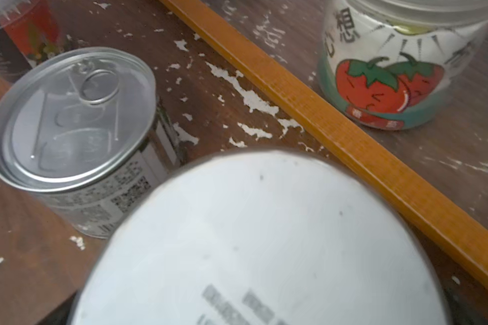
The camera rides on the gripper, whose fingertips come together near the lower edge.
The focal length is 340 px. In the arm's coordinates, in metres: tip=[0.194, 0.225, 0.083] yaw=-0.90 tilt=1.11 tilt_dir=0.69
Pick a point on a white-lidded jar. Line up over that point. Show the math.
White-lidded jar: pixel (263, 291)
Spot straight below the gripper: (263, 307)
Offset right in the image ≈ 0.001 m
Offset up in the image ≈ -0.002 m
Image right, in the arm's axes = (cos(yaw), sin(yaw)) = (cos(-0.90), sin(-0.90)) = (0.622, -0.783)
Image up, in the arm's axes = (-sin(yaw), cos(yaw)) = (0.783, 0.622)
Move = offset right × image right + offset up × image up = 0.001 × (0.622, -0.783) + (-0.002) × (0.783, 0.622) = (-0.001, -0.002) m
New position = tip + move = (0.194, 0.225) + (-0.001, -0.002) = (0.193, 0.223) m
Distance to move = √((-0.001)² + (-0.002)²) = 0.002 m
Lined up to begin with (within 0.02 m)? 0.002 < 0.02, so yes
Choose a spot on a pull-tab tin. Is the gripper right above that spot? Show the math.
Pull-tab tin: pixel (71, 129)
Spot straight below the gripper: (263, 307)
Offset right in the image ≈ -0.086 m
Offset up in the image ≈ 0.067 m
Image right, in the arm's axes = (cos(yaw), sin(yaw)) = (cos(-0.90), sin(-0.90)) = (0.622, -0.783)
Image up, in the arm's axes = (-sin(yaw), cos(yaw)) = (0.783, 0.622)
Move = offset right × image right + offset up × image up = -0.086 × (0.622, -0.783) + 0.067 × (0.783, 0.622) = (-0.001, 0.109) m
New position = tip + move = (0.194, 0.225) + (-0.001, 0.109) = (0.193, 0.334) m
Distance to move = √((-0.001)² + 0.109²) = 0.109 m
Lined up (within 0.02 m)? 0.109 ≥ 0.02, so no
